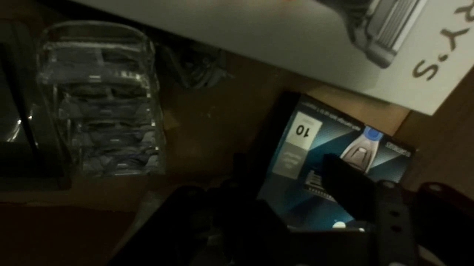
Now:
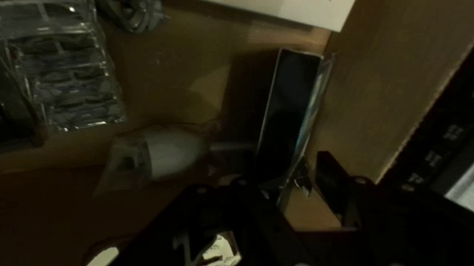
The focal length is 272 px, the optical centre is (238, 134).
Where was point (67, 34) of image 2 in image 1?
[119, 84]
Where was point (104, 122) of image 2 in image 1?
[140, 173]
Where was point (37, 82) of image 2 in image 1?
[79, 125]
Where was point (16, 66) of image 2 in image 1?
[60, 109]
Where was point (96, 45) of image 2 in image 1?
[148, 95]
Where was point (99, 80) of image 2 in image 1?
[144, 130]
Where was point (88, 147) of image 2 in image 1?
[119, 194]
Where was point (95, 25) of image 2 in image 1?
[150, 76]
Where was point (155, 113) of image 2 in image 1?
[196, 169]
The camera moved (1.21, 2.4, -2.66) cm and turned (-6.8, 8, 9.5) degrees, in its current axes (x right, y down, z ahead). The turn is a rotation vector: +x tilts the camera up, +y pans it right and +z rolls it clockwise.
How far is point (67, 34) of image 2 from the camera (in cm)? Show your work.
In image 1: (119, 84)
Lens distortion: small
Without the rotation = (119, 84) rotated by (6.8, -8, -9.5) degrees = (56, 71)
Parallax in y = 71 - 34 = 37 px
Pixels from centre = 71 - 134 = -63 px
Depth = (focal length * move down - pixels from centre * move ahead) / parallax = (272 * 2.4 - (-63) * (-2.66)) / 37 = (652.8 - 167.58) / 37 = 485.22 / 37 = 13.1 cm
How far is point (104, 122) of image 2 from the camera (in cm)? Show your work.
In image 1: (140, 173)
Lens distortion: small
Without the rotation = (140, 173) rotated by (6.8, -8, -9.5) degrees = (102, 161)
Parallax in y = 161 - 122 = 39 px
Pixels from centre = 161 - 134 = 27 px
Depth = (focal length * move down - pixels from centre * move ahead) / parallax = (272 * 2.4 - 27 * (-2.66)) / 39 = (652.8 - (-71.82)) / 39 = 724.62 / 39 = 18.6 cm
